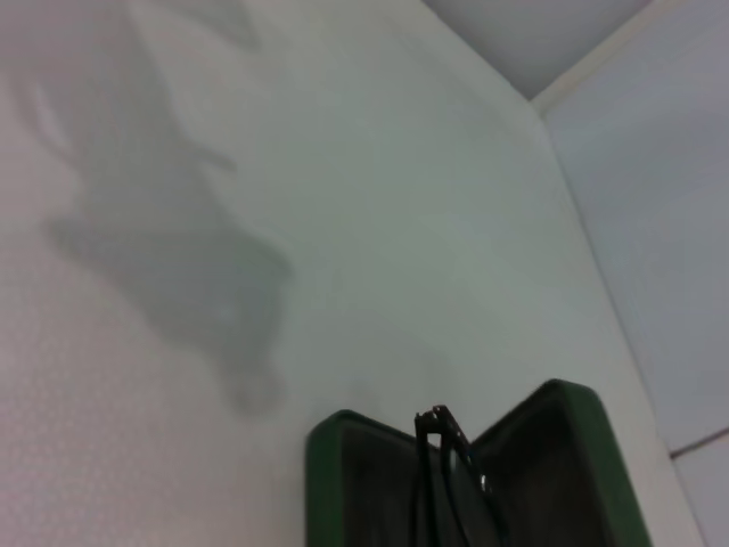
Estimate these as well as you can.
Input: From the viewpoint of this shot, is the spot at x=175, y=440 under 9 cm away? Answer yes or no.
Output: no
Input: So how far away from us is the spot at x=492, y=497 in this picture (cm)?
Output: 23.4
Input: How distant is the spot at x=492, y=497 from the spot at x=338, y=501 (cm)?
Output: 5.8
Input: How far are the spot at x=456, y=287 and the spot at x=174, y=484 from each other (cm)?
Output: 20.8
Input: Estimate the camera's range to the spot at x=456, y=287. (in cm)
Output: 36.1
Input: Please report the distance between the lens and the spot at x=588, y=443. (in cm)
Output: 20.5
